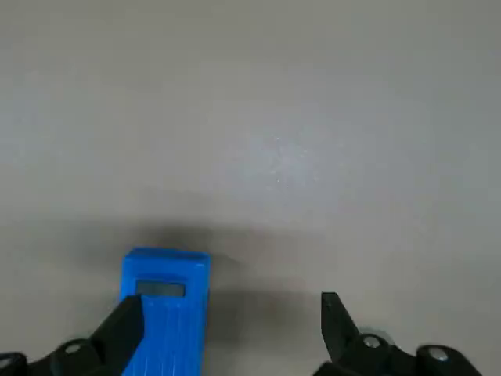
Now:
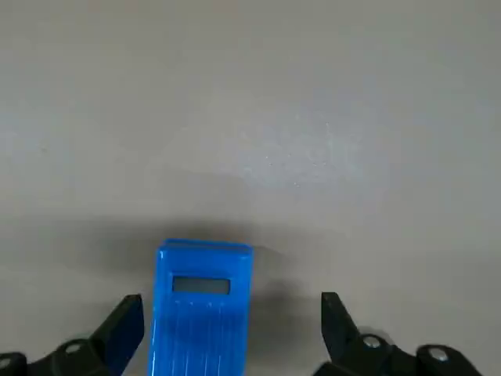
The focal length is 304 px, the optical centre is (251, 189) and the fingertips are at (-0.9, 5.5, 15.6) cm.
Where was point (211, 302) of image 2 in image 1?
[169, 303]
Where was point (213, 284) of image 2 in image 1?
[170, 288]
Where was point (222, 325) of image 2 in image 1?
[178, 323]
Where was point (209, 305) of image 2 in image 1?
[167, 306]
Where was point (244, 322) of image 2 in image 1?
[198, 321]
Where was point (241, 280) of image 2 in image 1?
[196, 284]
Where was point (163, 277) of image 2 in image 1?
[127, 281]
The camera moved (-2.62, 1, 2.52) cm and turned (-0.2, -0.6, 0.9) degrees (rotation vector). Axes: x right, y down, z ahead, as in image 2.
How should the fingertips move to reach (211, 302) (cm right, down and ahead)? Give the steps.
Match in image 1: (169, 303)
Lens distortion: small
Without the rotation = (169, 303) rotated by (0.2, 0.6, -0.9) degrees = (174, 303)
Disparity in x = 174 - 211 = -37 px
Pixels from centre = 174 - 251 = -77 px
Depth = (focal length * move right - pixels from centre * move ahead) / disparity = (304 * (-2.62) - (-77) * 2.52) / (-37) = (-796.48 - (-194.04)) / (-37) = -602.44 / (-37) = 16.3 cm
Right of the camera = (x - centre x) * depth / focal length = (211 - 251) * 16.3 / 304 = -2.1 cm
Down from the camera = (y - centre y) * depth / focal length = (302 - 189) * 16.3 / 304 = 6.1 cm
From the fingertips = (right, down, depth) - fingertips = (-2.1, 6.1, 16.3) - (-0.9, 5.5, 15.6) = (-1.2, 0.6, 0.7) cm
Between the fingers? maybe
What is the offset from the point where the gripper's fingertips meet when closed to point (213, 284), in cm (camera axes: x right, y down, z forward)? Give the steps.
Match in image 1: (170, 288)
Lens distortion: small
Without the rotation = (170, 288) rotated by (0.2, 0.6, -0.9) degrees = (175, 288)
Disparity in x = 175 - 213 = -38 px
Pixels from centre = 175 - 251 = -76 px
Depth = (focal length * move right - pixels from centre * move ahead) / disparity = (304 * (-2.62) - (-76) * 2.52) / (-38) = (-796.48 - (-191.52)) / (-38) = -604.96 / (-38) = 15.9 cm
Right of the camera = (x - centre x) * depth / focal length = (213 - 251) * 15.9 / 304 = -2.0 cm
Down from the camera = (y - centre y) * depth / focal length = (284 - 189) * 15.9 / 304 = 5.0 cm
From the fingertips = (right, down, depth) - fingertips = (-2.0, 5.0, 15.9) - (-0.9, 5.5, 15.6) = (-1.1, -0.5, 0.3) cm
Between the fingers? yes
